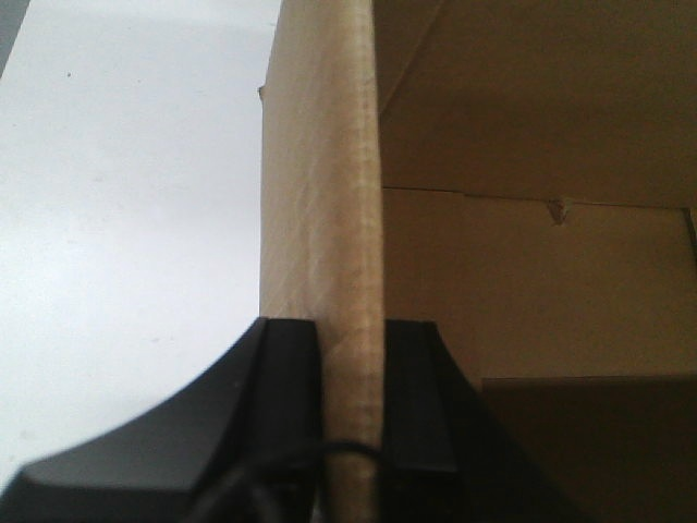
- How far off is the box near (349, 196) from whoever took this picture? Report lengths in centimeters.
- It's 9.6 centimetres away.
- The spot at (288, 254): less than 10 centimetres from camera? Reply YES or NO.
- NO
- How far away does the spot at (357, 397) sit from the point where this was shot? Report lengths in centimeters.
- The depth is 8.4 centimetres.
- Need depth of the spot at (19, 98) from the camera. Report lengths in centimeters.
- It's 49.8 centimetres away.
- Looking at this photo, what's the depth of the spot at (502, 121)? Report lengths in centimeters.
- Maybe 31.5 centimetres.
